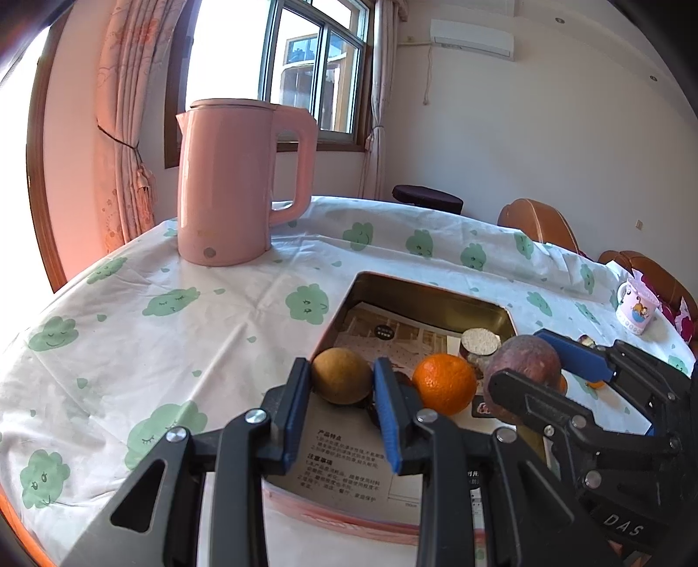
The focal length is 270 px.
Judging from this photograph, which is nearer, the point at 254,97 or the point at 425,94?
the point at 254,97

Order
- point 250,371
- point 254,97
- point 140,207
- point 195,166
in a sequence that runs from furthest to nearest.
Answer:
1. point 254,97
2. point 140,207
3. point 195,166
4. point 250,371

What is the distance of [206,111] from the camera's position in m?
0.221

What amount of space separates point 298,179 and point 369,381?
303 mm

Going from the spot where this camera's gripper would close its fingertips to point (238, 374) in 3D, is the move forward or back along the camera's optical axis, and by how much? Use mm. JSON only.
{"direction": "forward", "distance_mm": 55}

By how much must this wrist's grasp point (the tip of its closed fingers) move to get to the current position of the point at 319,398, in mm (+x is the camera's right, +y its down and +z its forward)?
(-15, 34, 45)

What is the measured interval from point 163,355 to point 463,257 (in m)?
0.419

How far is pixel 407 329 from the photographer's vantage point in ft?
0.818

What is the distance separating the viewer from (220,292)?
0.270 m

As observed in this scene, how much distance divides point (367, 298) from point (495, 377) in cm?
16.7

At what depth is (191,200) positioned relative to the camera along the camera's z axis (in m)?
0.279

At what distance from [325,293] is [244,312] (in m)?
0.091

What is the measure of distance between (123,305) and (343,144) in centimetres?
201.3

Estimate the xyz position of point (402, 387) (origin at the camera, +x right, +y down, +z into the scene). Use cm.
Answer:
(2.4, 3.4, 9.7)

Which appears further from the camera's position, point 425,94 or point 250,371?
point 425,94

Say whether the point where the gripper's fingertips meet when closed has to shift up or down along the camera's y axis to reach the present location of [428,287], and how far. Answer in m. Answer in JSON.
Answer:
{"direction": "up", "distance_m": 0.045}

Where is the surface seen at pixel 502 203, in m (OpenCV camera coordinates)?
(1.508, -0.885, 2.050)

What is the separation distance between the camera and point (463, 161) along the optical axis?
203.7 cm

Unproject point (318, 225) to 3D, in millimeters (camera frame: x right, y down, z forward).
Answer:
(-36, -114, 406)

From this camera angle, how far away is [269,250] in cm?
37.4

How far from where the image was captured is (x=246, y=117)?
0.797ft

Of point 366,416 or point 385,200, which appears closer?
point 366,416

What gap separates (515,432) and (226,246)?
339 millimetres

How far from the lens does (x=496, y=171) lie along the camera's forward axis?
76.18 inches

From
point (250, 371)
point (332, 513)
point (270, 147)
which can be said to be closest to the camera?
point (332, 513)

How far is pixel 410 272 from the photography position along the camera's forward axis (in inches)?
13.74

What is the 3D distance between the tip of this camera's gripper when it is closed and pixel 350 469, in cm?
6.6
